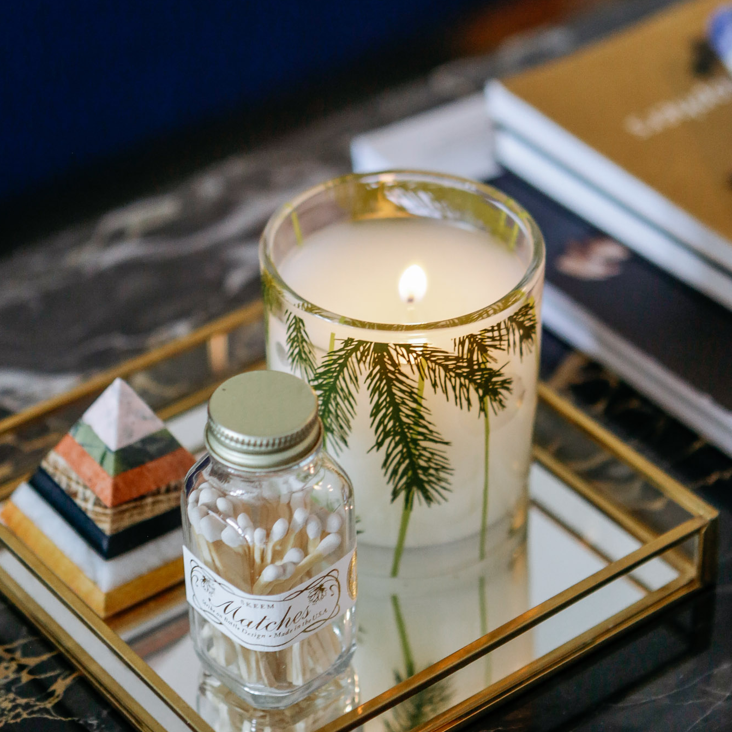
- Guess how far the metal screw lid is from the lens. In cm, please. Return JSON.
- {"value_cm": 55}
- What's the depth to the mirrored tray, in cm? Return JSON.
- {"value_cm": 63}
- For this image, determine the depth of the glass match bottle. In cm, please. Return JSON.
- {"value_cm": 57}
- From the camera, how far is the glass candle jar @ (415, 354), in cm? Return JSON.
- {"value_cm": 59}
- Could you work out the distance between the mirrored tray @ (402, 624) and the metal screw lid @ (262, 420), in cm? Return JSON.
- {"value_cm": 12}
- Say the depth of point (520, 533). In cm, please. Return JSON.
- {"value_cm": 66}
